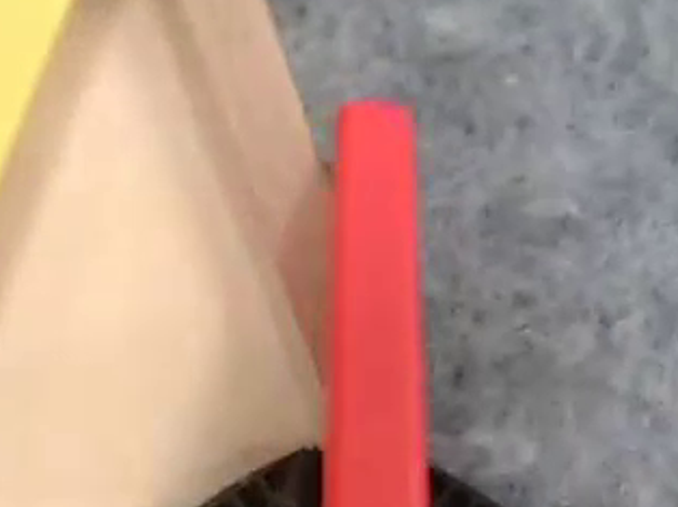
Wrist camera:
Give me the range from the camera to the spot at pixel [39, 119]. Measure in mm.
106 millimetres.

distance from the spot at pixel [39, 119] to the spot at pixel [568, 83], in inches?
3.0 inches.

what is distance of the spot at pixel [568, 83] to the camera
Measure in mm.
143 millimetres.

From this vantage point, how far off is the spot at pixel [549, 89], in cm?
14.2 centimetres.

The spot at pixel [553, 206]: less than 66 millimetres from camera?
No.

